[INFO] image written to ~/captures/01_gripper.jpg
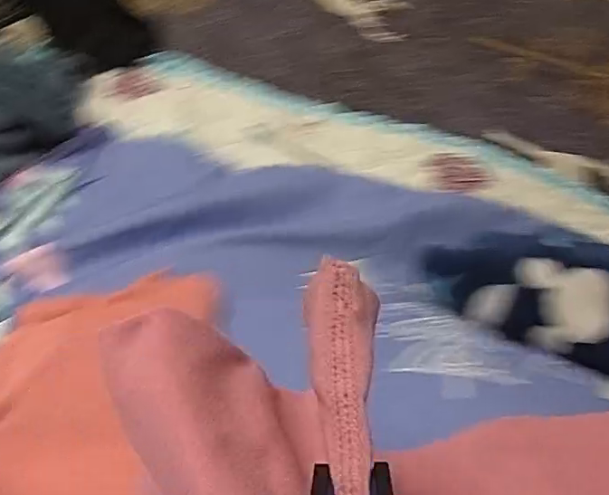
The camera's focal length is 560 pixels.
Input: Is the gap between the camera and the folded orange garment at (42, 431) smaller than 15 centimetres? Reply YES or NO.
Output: NO
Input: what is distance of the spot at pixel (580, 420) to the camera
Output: I'd say 31.8 centimetres.
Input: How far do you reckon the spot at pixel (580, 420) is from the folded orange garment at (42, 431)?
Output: I'd say 35.9 centimetres.
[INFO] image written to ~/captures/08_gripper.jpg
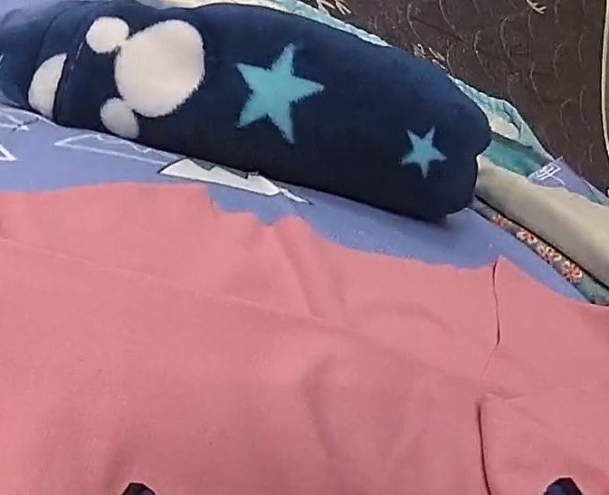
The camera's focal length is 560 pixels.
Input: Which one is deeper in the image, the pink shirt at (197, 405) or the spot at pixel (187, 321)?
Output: My answer is the spot at pixel (187, 321).
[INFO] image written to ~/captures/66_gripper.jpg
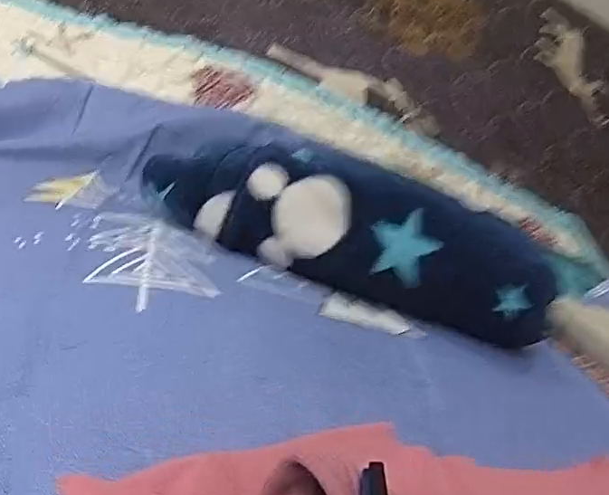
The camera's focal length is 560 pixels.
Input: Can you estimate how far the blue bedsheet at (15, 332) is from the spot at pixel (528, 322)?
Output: Roughly 37.7 centimetres in a straight line.
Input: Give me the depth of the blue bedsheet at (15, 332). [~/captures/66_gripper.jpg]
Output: About 29.7 centimetres from the camera.
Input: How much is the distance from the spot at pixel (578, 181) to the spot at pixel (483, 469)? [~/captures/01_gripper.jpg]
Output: roughly 73.0 centimetres
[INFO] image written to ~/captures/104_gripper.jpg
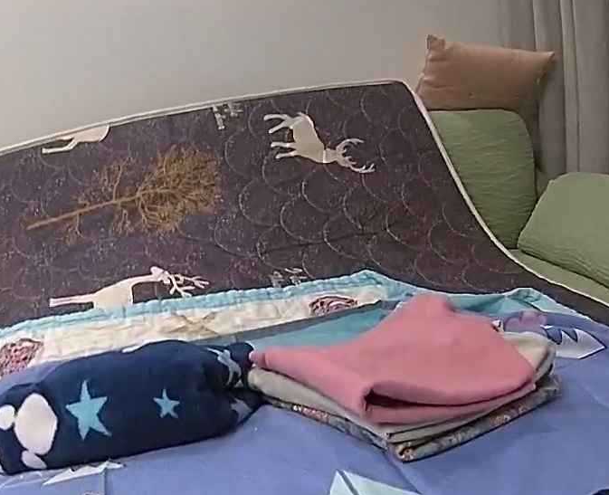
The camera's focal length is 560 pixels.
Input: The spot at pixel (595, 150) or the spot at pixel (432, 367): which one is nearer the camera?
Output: I'd say the spot at pixel (432, 367).
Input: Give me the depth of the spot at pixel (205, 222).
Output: That's 124.2 centimetres.
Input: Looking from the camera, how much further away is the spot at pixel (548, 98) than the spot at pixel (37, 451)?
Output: 105.4 centimetres.
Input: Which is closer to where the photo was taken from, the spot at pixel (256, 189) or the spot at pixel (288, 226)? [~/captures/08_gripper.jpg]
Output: The spot at pixel (288, 226) is the nearer one.
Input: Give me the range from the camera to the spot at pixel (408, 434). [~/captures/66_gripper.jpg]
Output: It's about 30.8 centimetres away.
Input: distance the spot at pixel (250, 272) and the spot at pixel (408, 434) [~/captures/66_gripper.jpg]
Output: roughly 17.4 centimetres
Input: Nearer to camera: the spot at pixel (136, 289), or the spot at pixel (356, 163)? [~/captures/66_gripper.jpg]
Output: That's the spot at pixel (136, 289).
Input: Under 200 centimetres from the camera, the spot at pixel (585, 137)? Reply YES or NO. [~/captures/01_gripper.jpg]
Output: YES
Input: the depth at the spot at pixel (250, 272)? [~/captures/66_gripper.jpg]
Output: Estimated at 41.7 centimetres.
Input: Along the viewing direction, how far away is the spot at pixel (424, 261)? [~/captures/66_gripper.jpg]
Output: About 43.6 centimetres.
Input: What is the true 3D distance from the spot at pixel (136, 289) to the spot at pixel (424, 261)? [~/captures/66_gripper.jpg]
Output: It's about 22.3 centimetres.
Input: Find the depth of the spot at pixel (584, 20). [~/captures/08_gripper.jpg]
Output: It's roughly 112.3 centimetres from the lens.
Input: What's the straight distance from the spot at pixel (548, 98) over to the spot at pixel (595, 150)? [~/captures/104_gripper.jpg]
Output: 23.9 centimetres
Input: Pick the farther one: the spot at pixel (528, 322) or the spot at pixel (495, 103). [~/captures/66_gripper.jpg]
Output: The spot at pixel (495, 103) is further away.
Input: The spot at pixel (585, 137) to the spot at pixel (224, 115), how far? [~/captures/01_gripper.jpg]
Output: It's about 66.1 centimetres.
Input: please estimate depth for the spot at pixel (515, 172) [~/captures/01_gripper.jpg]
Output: Somewhere near 81.3 centimetres.
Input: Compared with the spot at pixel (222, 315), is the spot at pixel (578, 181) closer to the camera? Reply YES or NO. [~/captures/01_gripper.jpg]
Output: NO
